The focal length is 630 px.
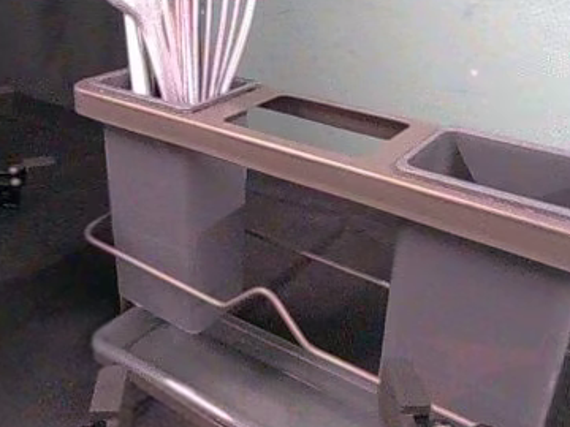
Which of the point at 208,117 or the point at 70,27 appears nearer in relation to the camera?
the point at 208,117

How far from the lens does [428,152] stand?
235 mm

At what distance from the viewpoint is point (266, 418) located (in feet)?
1.044

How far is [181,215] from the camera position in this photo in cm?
28.4

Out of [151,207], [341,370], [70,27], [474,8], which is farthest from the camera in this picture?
[70,27]

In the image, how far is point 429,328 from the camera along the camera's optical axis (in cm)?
23.2

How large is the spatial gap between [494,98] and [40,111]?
21.22 inches

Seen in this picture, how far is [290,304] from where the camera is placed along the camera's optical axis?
0.420 m

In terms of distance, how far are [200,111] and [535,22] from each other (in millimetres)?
572

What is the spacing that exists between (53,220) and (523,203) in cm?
38.8

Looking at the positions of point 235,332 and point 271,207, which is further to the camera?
point 271,207

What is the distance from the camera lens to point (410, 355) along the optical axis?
9.54 inches

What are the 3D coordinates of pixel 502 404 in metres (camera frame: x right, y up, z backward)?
(0.073, -0.064, -0.229)

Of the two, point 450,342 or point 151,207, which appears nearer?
point 450,342

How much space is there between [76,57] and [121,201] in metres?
0.636

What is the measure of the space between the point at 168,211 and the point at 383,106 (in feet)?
1.964

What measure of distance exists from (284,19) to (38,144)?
1.330 feet

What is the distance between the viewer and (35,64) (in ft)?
2.700

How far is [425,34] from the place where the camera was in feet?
2.528

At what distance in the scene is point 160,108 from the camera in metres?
0.258

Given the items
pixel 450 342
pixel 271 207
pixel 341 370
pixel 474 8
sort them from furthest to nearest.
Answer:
pixel 474 8 > pixel 271 207 > pixel 341 370 > pixel 450 342

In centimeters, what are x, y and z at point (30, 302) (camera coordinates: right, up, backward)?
(-16.4, -5.8, -39.3)

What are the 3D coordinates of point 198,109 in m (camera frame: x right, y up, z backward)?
(-0.036, 0.043, -0.257)
